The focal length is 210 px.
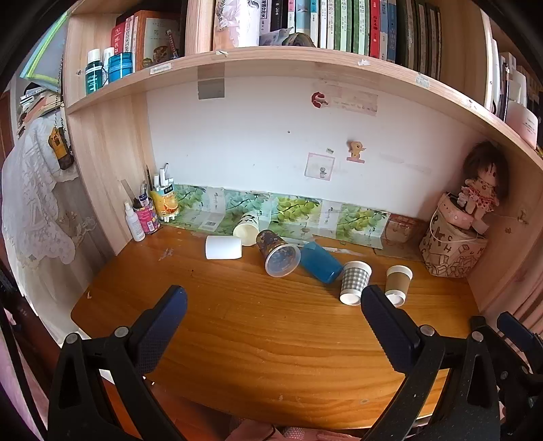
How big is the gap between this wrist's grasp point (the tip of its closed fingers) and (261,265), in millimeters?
408

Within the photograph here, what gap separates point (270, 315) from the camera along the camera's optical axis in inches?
16.33

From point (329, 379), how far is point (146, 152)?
2.628ft

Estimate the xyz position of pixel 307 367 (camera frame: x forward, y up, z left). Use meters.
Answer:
(0.322, -0.264, -0.066)

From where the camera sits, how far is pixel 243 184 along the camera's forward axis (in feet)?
2.053

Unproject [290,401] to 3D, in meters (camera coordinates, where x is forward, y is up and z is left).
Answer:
(0.267, -0.303, -0.032)

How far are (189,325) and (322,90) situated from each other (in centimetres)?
61.8

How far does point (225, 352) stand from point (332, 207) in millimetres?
481

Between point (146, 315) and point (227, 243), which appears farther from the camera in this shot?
point (227, 243)

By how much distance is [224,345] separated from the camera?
0.355 metres

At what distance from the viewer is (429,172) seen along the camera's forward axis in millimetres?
463

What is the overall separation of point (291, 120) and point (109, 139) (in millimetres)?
507

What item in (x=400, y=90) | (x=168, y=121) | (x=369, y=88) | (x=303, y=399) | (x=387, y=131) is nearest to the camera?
(x=303, y=399)

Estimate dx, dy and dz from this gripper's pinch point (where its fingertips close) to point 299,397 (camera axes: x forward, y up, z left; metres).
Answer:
(0.143, -0.265, -0.049)

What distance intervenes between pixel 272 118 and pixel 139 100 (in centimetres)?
43.4

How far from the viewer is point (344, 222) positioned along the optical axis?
0.626 m

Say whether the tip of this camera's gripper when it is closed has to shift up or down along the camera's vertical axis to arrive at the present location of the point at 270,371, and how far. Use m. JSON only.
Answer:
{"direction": "down", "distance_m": 0.230}

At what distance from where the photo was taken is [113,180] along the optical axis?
464mm

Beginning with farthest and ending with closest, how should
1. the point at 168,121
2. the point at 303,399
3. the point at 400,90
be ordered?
1. the point at 168,121
2. the point at 400,90
3. the point at 303,399

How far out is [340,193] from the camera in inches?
22.61

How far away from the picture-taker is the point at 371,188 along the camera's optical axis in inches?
21.35

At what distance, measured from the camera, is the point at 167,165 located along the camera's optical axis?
2.080ft

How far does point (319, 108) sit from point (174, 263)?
55.5cm

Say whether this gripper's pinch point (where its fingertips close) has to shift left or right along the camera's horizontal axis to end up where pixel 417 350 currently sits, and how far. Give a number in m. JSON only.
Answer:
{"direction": "right", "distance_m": 0.056}

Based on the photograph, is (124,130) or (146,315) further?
(124,130)

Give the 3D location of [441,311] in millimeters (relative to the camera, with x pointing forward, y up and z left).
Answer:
(389, -230, -459)

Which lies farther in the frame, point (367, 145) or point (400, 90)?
point (367, 145)
